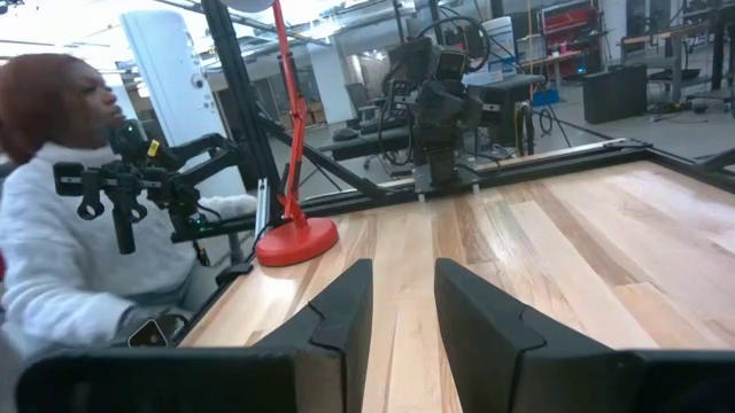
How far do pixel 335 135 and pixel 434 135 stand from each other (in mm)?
744

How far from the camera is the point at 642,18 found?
4.275m

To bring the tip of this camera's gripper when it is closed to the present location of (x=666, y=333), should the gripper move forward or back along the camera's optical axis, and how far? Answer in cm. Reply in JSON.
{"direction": "forward", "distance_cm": 19.6}

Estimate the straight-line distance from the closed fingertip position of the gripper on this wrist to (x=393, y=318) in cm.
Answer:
32.1

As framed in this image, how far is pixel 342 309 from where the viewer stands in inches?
2.90

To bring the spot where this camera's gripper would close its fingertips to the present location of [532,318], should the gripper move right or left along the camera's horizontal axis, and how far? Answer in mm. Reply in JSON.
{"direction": "right", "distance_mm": 20}

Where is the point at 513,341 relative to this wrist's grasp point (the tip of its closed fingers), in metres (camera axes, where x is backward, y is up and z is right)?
(0.047, -0.003, 0.014)

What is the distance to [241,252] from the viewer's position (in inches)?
27.85

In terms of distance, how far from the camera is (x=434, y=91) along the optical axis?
53.4 centimetres

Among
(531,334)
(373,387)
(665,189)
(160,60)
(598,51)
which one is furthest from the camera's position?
(598,51)

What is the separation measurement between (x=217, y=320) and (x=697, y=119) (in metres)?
4.457

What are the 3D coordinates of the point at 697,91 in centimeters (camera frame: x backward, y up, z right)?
(-390.3, 124.0, 344.7)

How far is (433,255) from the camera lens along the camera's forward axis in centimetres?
52.6

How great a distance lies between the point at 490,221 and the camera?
585mm

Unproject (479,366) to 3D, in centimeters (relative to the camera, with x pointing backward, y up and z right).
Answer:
(-7.5, -3.2, 2.2)

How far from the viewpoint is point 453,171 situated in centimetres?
73.6

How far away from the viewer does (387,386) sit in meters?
0.323

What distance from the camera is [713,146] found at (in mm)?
2730

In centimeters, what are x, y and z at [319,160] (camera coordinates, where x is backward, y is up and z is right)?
(-75.9, 9.9, -10.0)

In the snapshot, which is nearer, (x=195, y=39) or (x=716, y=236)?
(x=716, y=236)

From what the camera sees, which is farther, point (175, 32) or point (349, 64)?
point (349, 64)

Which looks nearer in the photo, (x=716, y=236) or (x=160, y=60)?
(x=716, y=236)

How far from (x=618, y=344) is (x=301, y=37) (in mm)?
5078

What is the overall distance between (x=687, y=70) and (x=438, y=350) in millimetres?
5393

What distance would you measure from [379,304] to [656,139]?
373.4 cm

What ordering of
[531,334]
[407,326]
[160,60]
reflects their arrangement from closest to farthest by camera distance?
[531,334] → [407,326] → [160,60]

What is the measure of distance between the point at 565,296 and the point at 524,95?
982mm
